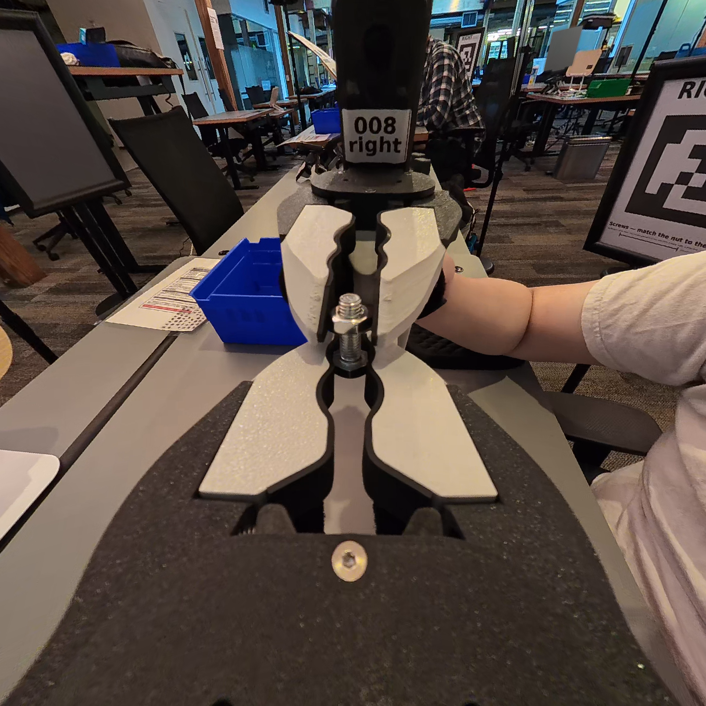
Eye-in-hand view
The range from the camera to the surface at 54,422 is 39.7 cm.
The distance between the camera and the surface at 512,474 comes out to 6.8 cm.
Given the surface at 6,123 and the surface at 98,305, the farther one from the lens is the surface at 98,305.
